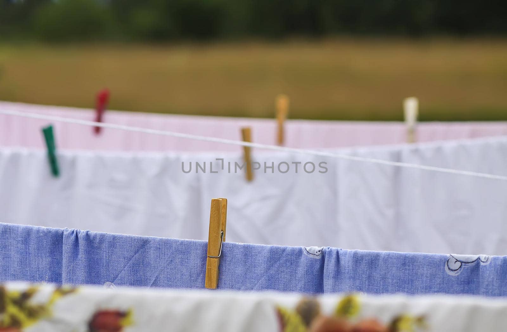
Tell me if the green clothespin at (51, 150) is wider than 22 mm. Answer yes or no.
no

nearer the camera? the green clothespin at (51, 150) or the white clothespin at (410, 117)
green clothespin

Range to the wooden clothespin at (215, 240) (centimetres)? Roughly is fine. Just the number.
64

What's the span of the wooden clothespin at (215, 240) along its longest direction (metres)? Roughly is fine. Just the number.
0.08

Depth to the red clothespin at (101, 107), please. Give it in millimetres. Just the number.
1016

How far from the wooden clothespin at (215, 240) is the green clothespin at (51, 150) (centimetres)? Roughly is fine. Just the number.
33

